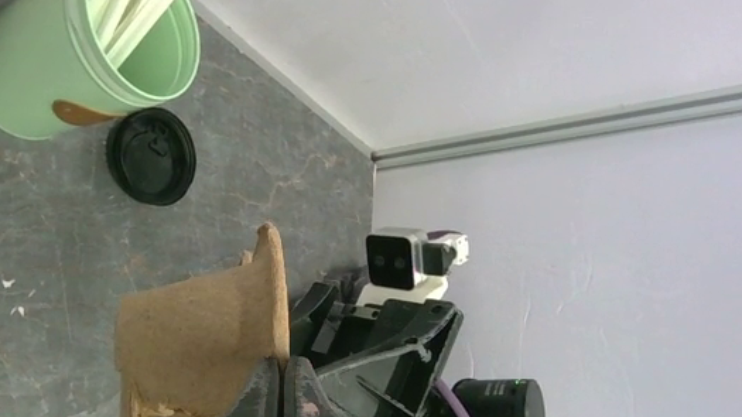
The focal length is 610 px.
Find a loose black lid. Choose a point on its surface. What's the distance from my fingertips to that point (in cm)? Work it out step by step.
Where the fingertips would meet: pixel (281, 367), depth ≈ 14.9 cm
Loose black lid: pixel (151, 157), depth ≈ 60.2 cm
Ahead = object depth - fingertip depth = 60.2 - 14.9 = 45.3 cm
Right of the fingertips ≈ -13.4 cm
Down from the fingertips ≈ -15.0 cm
Distance = √(ahead² + right² + down²) = √(45.3² + (-13.4)² + (-15.0)²) = 49.6 cm
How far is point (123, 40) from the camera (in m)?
0.43
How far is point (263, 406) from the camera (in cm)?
10.8
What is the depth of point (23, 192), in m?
0.51
